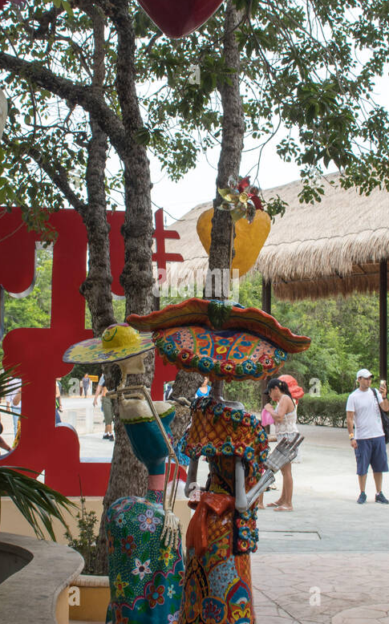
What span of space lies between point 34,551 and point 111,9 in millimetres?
3056

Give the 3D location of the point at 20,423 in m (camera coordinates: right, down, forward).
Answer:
(-1.35, 0.87, 6.40)

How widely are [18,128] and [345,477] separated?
7439 mm

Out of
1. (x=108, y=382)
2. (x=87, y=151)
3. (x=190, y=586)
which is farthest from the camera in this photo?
(x=87, y=151)

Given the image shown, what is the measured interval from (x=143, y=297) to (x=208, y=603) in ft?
8.47

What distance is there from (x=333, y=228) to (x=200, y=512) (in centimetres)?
1239

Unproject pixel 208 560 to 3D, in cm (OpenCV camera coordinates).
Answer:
(4, 77, 257)

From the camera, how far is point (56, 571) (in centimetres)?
352

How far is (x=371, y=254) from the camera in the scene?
13.4 meters

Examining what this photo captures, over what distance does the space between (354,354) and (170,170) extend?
20846 mm

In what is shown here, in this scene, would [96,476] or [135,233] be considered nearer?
[135,233]

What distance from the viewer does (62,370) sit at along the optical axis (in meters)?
6.54

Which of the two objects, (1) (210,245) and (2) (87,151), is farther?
(2) (87,151)

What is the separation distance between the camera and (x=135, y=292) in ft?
16.0

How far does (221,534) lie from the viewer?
258 centimetres

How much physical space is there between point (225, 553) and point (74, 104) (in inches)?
125

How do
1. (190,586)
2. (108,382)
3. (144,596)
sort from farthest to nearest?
1. (108,382)
2. (144,596)
3. (190,586)

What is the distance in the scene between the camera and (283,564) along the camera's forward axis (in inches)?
248

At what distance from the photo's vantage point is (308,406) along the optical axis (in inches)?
818

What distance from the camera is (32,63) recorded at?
4.72 metres

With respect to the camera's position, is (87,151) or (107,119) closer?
(107,119)

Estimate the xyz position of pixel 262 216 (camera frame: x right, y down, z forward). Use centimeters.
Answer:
(45, -63, 552)

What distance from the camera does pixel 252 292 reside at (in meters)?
27.6
